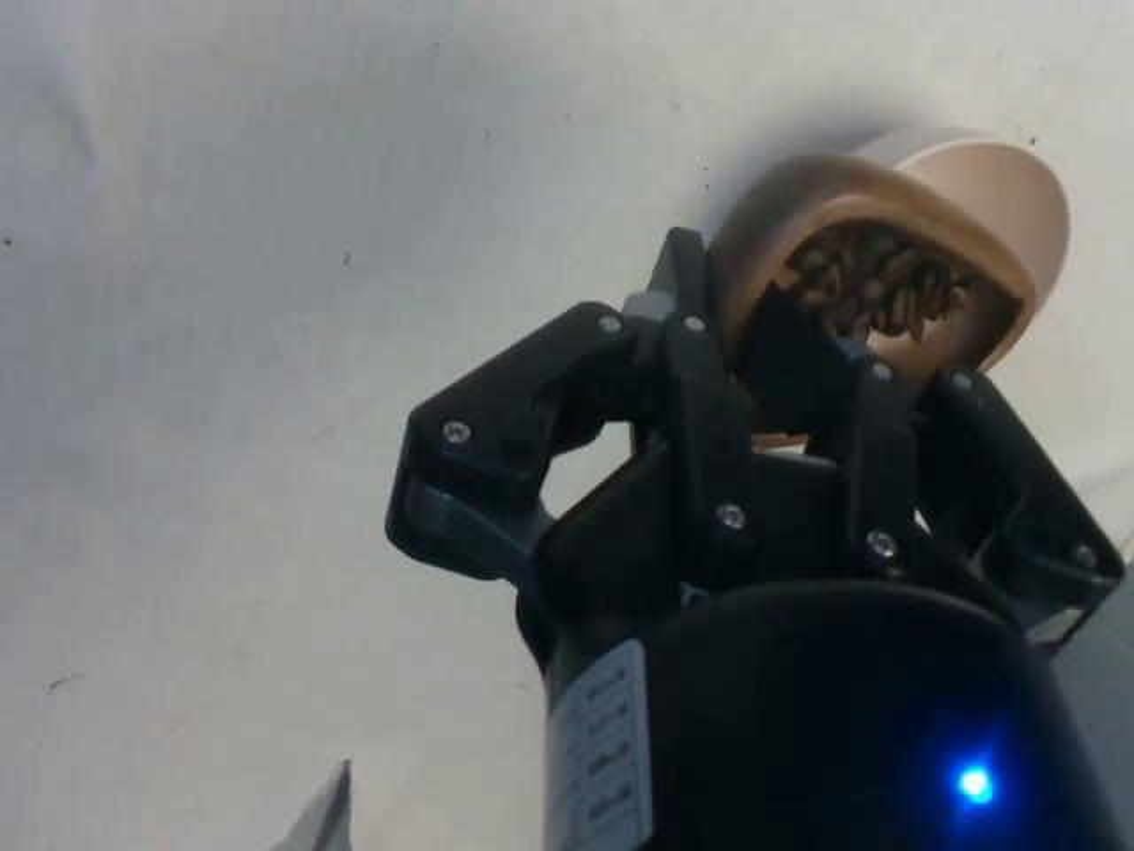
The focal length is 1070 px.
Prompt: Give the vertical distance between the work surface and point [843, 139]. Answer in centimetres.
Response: 0.0 cm

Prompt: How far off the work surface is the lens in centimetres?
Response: 38.5 cm

